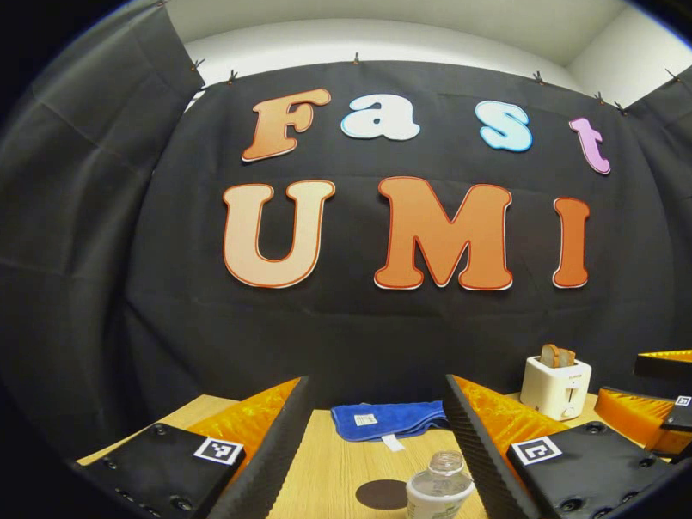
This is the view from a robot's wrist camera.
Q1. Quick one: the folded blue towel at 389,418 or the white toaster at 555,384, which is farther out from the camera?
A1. The folded blue towel

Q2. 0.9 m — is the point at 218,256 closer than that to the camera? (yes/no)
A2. Yes

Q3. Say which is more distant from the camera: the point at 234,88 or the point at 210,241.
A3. The point at 234,88

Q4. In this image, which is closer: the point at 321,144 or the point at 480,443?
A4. The point at 480,443

